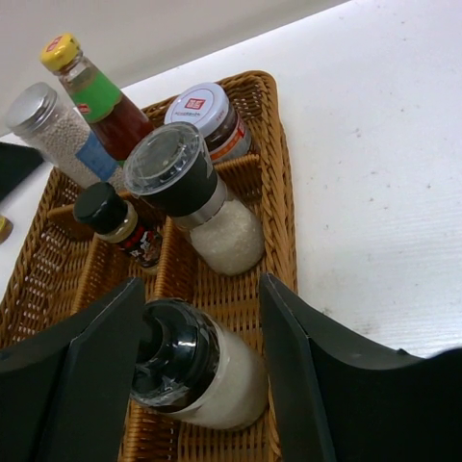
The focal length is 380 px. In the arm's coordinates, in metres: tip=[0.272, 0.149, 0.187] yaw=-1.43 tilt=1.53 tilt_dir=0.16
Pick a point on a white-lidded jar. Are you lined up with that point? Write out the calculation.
White-lidded jar: at (204, 106)
Spot straight below the gripper: (314, 388)
Offset right in the picture ≈ -0.030 m
Offset up in the picture ≈ 0.210 m
Picture right, in the arm's axes = (cos(yaw), sin(yaw)) = (cos(-1.43), sin(-1.43)) = (0.140, -0.990)
Picture up, in the arm's axes = (-sin(yaw), cos(yaw)) = (0.990, 0.140)
Move = offset right · picture right + offset up · picture up = -0.030 · (0.140, -0.990) + 0.210 · (0.990, 0.140) = (0.204, 0.059) m
New position = tip + move = (0.272, 0.149) + (0.204, 0.059) = (0.476, 0.208) m
Distance to move = √(0.204² + 0.059²) = 0.212 m
Lined up (within 0.02 m)? 0.212 ≥ 0.02, so no
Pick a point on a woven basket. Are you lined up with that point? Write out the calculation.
Woven basket: at (45, 284)
Spot straight below the gripper: (314, 388)
Offset right in the picture ≈ -0.268 m
Offset up in the picture ≈ 0.135 m
Picture right, in the arm's axes = (cos(yaw), sin(yaw)) = (cos(-1.43), sin(-1.43)) = (0.140, -0.990)
Picture up, in the arm's axes = (-sin(yaw), cos(yaw)) = (0.990, 0.140)
Move = offset right · picture right + offset up · picture up = -0.268 · (0.140, -0.990) + 0.135 · (0.990, 0.140) = (0.096, 0.284) m
New position = tip + move = (0.272, 0.149) + (0.096, 0.284) = (0.368, 0.433) m
Distance to move = √(0.096² + 0.284²) = 0.300 m
Lined up (within 0.02 m)? 0.300 ≥ 0.02, so no
